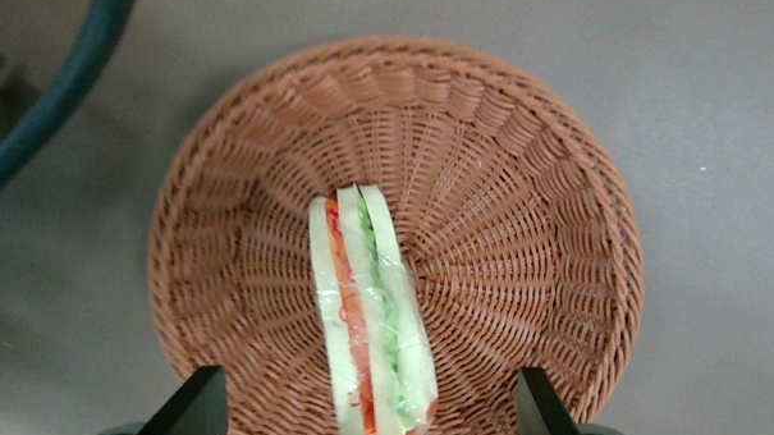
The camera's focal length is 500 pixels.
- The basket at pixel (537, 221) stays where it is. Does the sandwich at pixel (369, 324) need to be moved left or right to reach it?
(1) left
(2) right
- 2
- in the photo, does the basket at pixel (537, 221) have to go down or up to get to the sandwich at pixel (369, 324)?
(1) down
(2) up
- 1
